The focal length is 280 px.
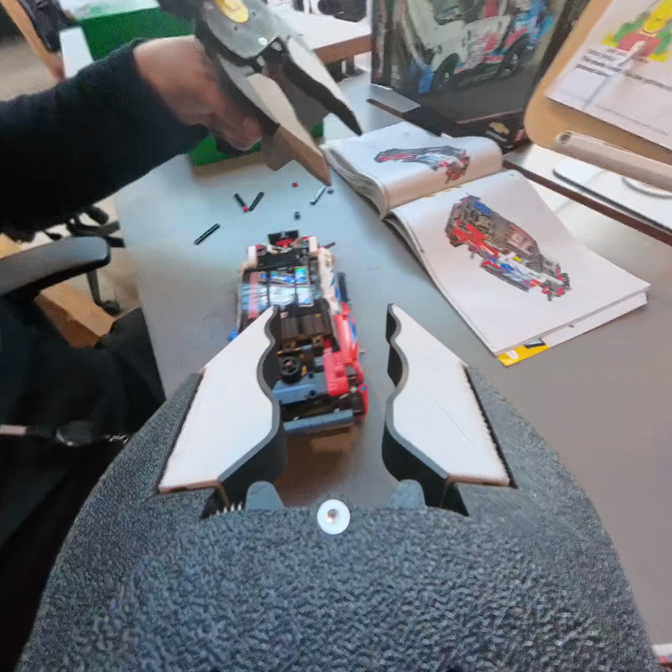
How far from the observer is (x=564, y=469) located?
6.3 centimetres

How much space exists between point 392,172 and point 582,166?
309 mm

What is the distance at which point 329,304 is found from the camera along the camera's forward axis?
0.819 feet

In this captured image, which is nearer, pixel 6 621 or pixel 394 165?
pixel 6 621

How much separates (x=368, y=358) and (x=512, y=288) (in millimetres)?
188

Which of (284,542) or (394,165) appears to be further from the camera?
(394,165)

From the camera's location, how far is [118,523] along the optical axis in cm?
5.4

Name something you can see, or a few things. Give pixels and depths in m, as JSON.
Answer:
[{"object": "booklet", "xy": [509, 261], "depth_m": 0.343}, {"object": "chair armrest", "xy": [54, 261], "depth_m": 0.414}, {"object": "partly built lego car", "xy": [291, 283], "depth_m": 0.270}, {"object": "green box", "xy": [127, 29], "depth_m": 0.540}, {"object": "grey table", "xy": [182, 291], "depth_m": 0.368}]

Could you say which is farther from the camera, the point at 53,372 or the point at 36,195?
the point at 36,195

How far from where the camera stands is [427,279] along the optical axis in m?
0.34

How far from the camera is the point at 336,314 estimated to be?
26.5 centimetres

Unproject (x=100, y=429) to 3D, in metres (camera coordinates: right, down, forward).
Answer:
(-0.234, 0.093, 0.280)

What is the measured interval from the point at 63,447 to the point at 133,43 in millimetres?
372

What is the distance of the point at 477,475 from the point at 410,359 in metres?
0.04

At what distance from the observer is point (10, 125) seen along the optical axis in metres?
0.28

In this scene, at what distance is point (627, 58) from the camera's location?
31.2 centimetres

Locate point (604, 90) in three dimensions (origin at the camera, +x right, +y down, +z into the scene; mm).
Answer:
(313, -286, 329)

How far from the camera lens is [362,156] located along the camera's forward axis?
463mm
